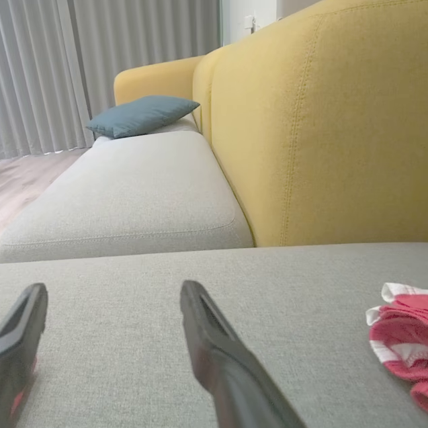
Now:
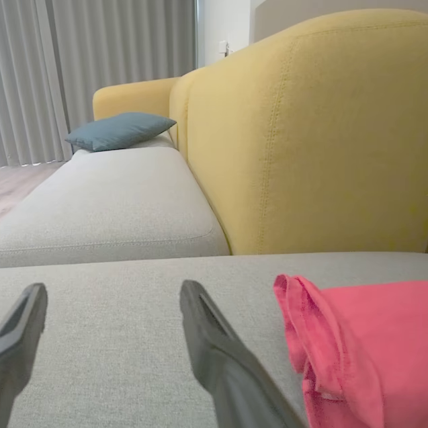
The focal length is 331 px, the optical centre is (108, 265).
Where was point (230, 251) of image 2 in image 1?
[254, 242]
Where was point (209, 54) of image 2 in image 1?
[235, 29]
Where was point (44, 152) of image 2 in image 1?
[66, 140]
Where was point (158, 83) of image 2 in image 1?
[180, 63]
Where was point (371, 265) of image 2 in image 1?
[402, 258]
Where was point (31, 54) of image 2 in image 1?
[51, 40]
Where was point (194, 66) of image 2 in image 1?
[219, 42]
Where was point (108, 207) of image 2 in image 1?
[127, 198]
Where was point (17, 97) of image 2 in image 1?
[38, 84]
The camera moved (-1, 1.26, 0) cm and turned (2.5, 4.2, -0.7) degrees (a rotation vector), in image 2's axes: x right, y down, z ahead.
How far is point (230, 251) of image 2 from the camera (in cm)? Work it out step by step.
Same point in image 1: (254, 242)
Lens distortion: small
With the camera's turn undone = (254, 242) rotated by (-2.5, -4.2, 0.7) degrees = (226, 259)
Disparity in y = 259 − 251 = 8 px, too small to triangulate
Depth by eye ≈ 68.2 cm
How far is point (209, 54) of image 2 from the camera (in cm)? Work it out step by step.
Same point in image 1: (235, 29)
Lens distortion: too large to triangulate
Depth by eye ≈ 247.4 cm
